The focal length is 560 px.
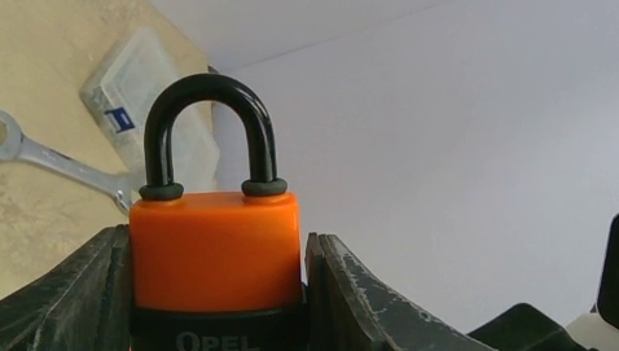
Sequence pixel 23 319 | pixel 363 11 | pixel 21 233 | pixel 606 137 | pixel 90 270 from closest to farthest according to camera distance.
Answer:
pixel 23 319 → pixel 90 270 → pixel 21 233 → pixel 606 137 → pixel 363 11

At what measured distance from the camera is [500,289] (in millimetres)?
714

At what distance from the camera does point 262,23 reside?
0.830m

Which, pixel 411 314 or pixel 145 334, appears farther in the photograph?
pixel 145 334

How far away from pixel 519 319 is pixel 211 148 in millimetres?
575

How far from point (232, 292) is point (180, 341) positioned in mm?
15

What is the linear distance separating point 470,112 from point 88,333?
753mm

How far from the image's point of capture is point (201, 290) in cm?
12.3

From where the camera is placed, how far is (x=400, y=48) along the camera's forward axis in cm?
85.2

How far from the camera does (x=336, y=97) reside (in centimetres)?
86.4

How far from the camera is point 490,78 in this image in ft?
2.605

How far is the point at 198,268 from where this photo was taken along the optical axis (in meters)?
0.124

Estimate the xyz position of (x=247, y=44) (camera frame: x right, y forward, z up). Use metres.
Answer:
(-0.099, 0.874, 0.208)

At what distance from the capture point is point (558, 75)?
0.767 m

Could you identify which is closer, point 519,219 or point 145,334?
point 145,334

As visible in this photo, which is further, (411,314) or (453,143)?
(453,143)

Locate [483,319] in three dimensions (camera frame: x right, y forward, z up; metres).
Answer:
(0.210, 0.710, -0.175)

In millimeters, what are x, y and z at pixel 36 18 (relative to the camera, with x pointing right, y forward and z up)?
(-263, 506, 151)

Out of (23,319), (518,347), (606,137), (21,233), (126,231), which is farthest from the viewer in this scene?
(606,137)

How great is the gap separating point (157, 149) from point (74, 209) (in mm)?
418

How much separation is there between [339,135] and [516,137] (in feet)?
0.791

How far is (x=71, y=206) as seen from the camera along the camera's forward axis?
50.3cm

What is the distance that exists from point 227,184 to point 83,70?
13.80 inches
